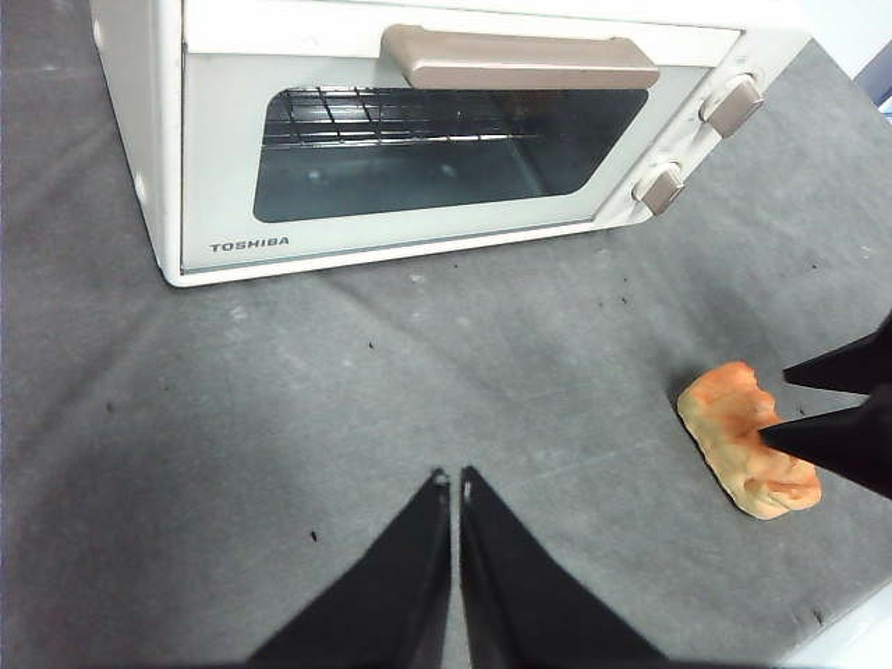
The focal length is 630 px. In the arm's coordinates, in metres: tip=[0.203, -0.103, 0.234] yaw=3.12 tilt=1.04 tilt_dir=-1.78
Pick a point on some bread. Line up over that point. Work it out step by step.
Bread: pixel (746, 439)
Going straight down, the gripper lands at: (317, 661)
Error right in the image: about 0.253 m
Error up in the image: about 0.136 m
Image right, in the arm's axes = (cos(yaw), sin(yaw)) = (cos(3.12), sin(3.12)) = (-1.000, 0.022)
Image up, in the arm's axes = (-sin(yaw), cos(yaw)) = (-0.022, -1.000)
Move = error right * image right + error up * image up = 0.253 * (-1.000, 0.022) + 0.136 * (-0.022, -1.000) = (-0.256, -0.130) m
Goal = tip + move = (0.203, -0.103) + (-0.256, -0.130) = (-0.053, -0.233) m
Length of the move = sqrt((-0.256)^2 + (-0.130)^2) = 0.287 m
Lined up before the move (within 0.02 m)? 0.287 >= 0.02, so no
